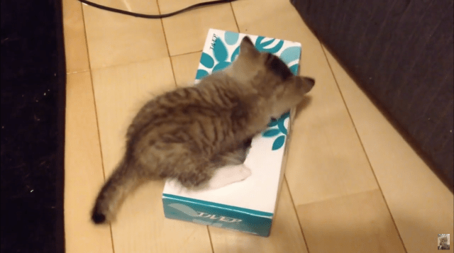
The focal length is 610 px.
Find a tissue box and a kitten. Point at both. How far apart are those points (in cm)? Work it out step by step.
Tissue box: pixel (260, 156), depth: about 67.3 cm
Kitten: pixel (202, 126), depth: about 64.3 cm
Offset in the image plane: about 7.2 cm
Depth offset = 67.3 - 64.3 = 3.0 cm
Total distance = sqrt(offset in the image plane^2 + depth offset^2) = sqrt(7.2^2 + 3.0^2) = 7.8 cm
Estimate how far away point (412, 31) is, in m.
0.650
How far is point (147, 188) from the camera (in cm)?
74.7
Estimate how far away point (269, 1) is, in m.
0.894
